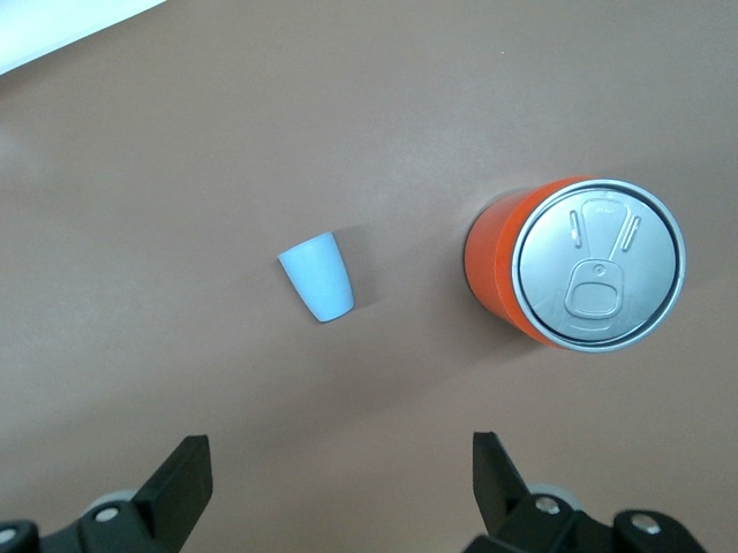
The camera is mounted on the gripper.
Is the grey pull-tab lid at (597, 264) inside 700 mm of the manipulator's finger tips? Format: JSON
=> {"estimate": true}
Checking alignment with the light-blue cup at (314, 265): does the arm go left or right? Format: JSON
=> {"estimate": "left"}
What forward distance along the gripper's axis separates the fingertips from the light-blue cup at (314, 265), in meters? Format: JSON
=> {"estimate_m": 0.410}
